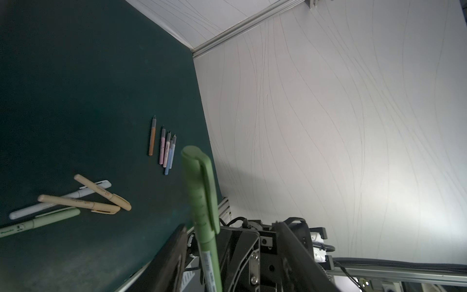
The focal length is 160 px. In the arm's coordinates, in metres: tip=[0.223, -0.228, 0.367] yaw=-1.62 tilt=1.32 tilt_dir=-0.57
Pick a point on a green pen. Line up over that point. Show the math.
Green pen: at (206, 208)
Going straight down, the gripper lands at: (3, 240)
Error right in the image ≈ -0.022 m, after correcting for the viewing angle (in raw pixels, the point is right of the landing spot)
Error up in the image ≈ 0.010 m
Image right, in the arm's axes = (cos(yaw), sin(yaw)) = (cos(-1.62), sin(-1.62)) = (-0.049, -0.999)
Image up, in the arm's axes = (-sin(yaw), cos(yaw)) = (0.999, -0.049)
Move = error right × image right + error up × image up = -0.022 × (-0.049, -0.999) + 0.010 × (0.999, -0.049) = (0.011, 0.021) m
New position = tip + move = (0.223, -0.228) + (0.011, 0.021) = (0.234, -0.207) m
Length of the move = √(0.011² + 0.021²) = 0.024 m
Already lined up (within 0.02 m)? 0.024 ≥ 0.02, so no
